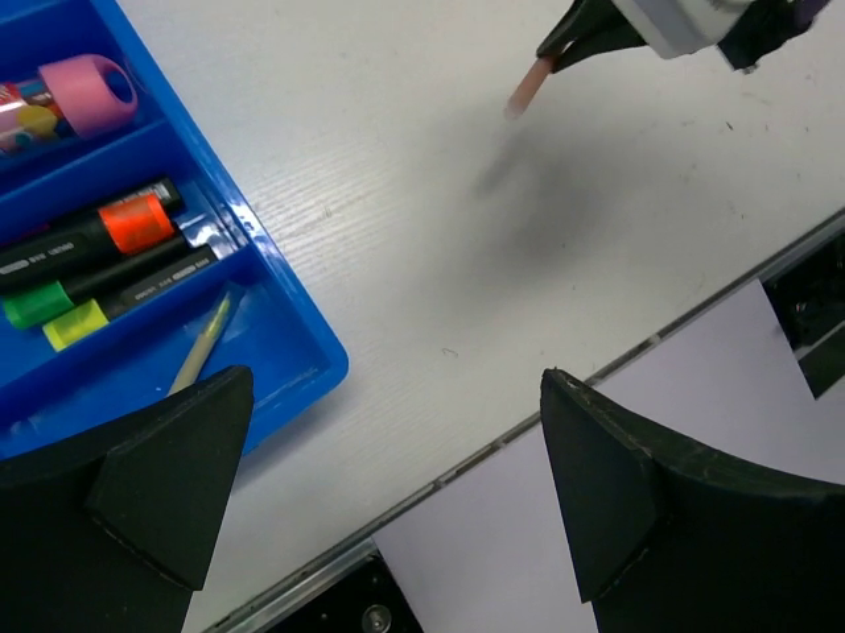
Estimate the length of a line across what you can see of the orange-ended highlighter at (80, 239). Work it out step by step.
Physical size ~ 2.6 cm
Edge pixels: (74, 221), (89, 266)
Size in the image = sqrt((89 - 74)**2 + (266 - 221)**2) = 47 px
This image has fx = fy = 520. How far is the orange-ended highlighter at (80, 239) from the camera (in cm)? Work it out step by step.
Distance from the camera = focal length * physical size / size in the image = 520 * 2.6 / 47 = 28.8 cm
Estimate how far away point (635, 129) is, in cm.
44.6
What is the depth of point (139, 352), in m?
0.32
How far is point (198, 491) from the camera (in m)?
0.12
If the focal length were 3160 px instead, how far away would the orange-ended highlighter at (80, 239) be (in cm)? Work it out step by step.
Distance from the camera = focal length * physical size / size in the image = 3160 * 2.6 / 47 = 174.8 cm
